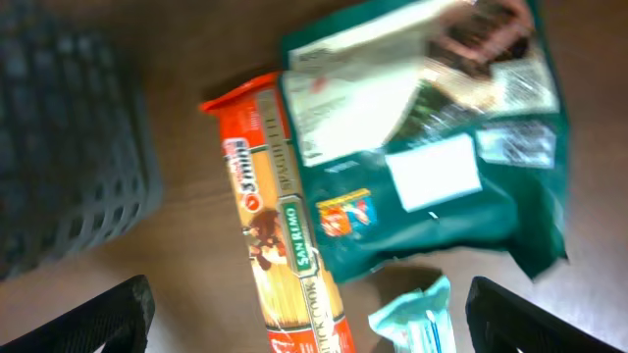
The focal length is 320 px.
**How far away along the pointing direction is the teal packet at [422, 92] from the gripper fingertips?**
15.8 centimeters

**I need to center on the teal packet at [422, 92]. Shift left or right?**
right

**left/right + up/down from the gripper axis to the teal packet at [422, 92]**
right by 7.8 centimeters / up by 3.1 centimeters

